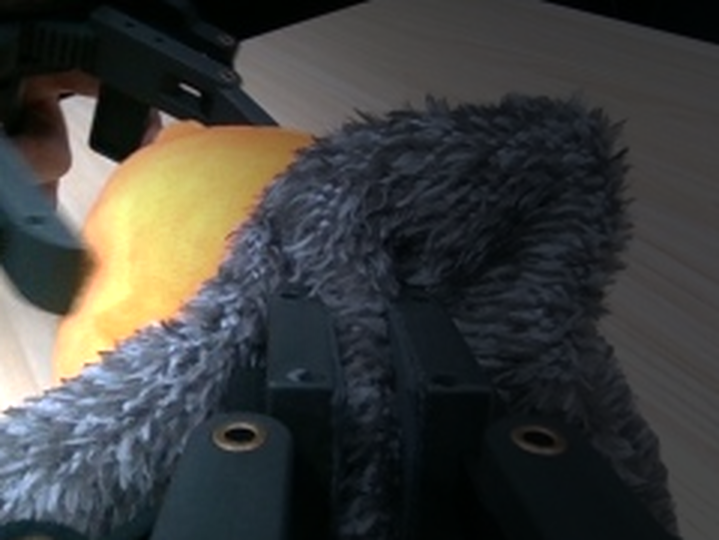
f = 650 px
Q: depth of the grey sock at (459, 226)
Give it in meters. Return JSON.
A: {"answer_m": 0.090}
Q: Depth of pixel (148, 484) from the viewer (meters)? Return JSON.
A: {"answer_m": 0.077}
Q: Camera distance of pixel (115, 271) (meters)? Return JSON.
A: {"answer_m": 0.138}
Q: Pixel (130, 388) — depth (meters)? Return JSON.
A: {"answer_m": 0.077}
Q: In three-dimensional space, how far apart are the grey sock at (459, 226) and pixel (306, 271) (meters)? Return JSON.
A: {"answer_m": 0.021}
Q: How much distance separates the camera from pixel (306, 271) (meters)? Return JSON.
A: {"answer_m": 0.088}
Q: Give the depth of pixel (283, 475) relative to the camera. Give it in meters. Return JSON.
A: {"answer_m": 0.060}
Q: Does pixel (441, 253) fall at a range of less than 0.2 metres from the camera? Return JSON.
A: {"answer": true}
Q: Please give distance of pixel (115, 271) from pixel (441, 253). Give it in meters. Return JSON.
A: {"answer_m": 0.080}
